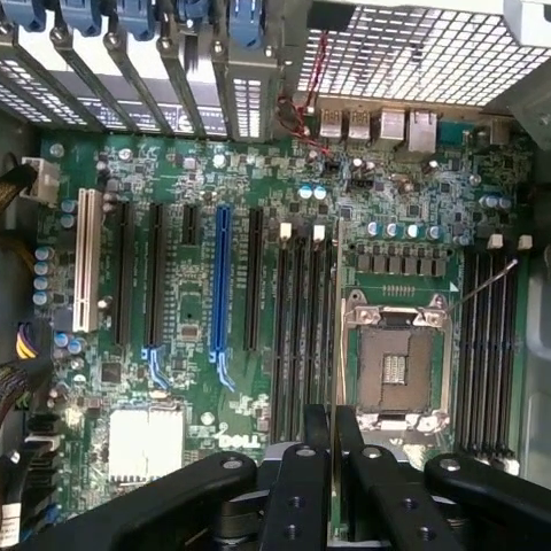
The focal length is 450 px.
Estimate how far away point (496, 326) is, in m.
0.301
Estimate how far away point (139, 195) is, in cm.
28.5
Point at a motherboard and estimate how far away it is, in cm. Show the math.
Pixel: (227, 286)
Edge pixels: (49, 325), (460, 314)
Apparent size = √((460 - 49)² + (325 - 314)²) = 411 px
Physical size ≈ 26.4 cm
Depth = focal length · physical size / apparent size = 450 · 26.4 / 411 = 28.9 cm
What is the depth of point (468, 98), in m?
0.251
